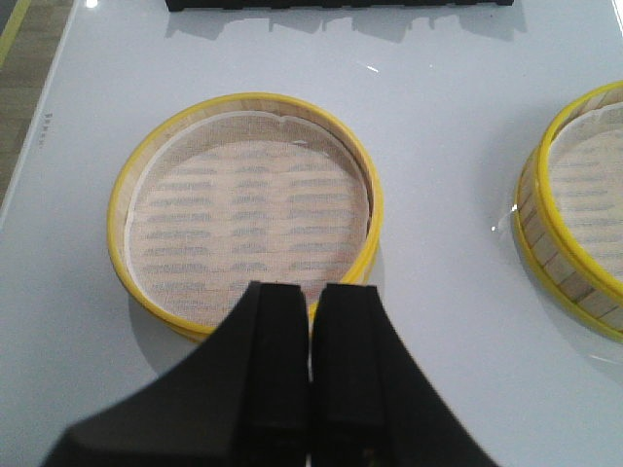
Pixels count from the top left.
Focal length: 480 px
[INFO] the spot at x=440, y=414 distance from viewpoint: 0.074 metres.
[INFO] the spot at x=318, y=157 camera distance: 0.443 metres.
[INFO] the spot at x=554, y=173 observed depth: 0.412 metres.
[INFO] viewer distance to the spot at x=295, y=387: 0.079 metres.
[INFO] the spot at x=390, y=423 distance from viewpoint: 0.072 metres.
[INFO] depth of the spot at x=45, y=224: 0.458 metres.
